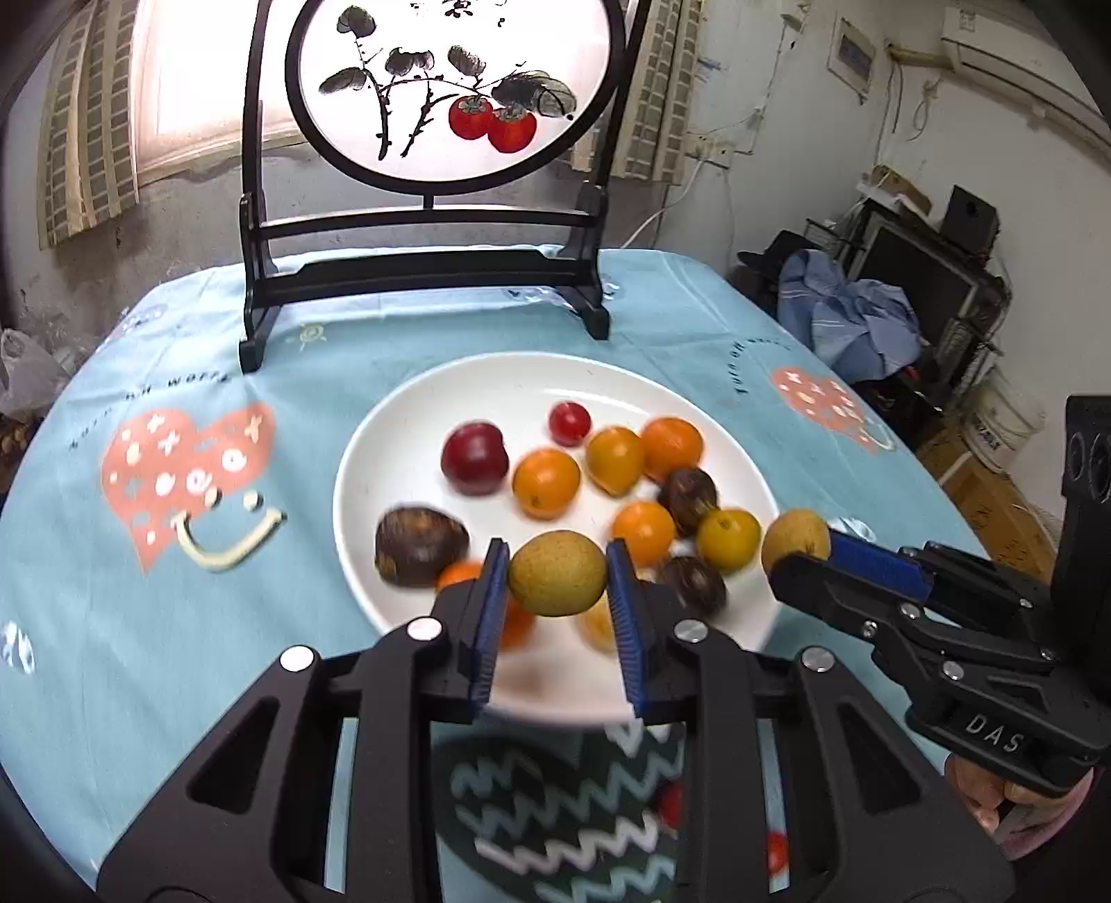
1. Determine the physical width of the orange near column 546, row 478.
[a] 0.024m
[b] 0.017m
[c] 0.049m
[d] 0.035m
[d]
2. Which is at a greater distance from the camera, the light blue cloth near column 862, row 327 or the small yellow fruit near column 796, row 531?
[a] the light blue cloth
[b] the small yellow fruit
[a]
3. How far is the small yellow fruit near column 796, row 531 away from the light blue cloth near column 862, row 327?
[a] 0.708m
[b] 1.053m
[b]
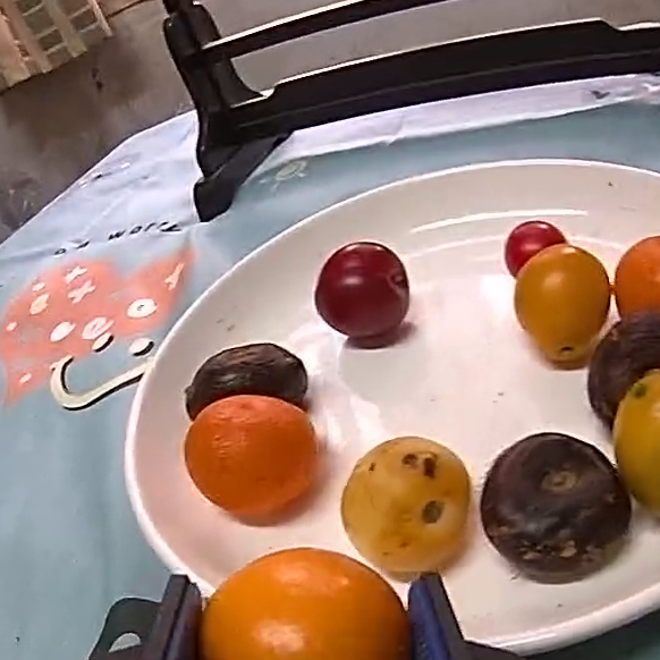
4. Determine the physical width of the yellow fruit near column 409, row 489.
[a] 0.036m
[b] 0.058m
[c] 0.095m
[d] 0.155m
[a]
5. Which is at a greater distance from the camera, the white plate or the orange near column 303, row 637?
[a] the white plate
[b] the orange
[a]
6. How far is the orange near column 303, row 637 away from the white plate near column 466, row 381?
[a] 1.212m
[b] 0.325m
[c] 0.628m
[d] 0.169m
[d]
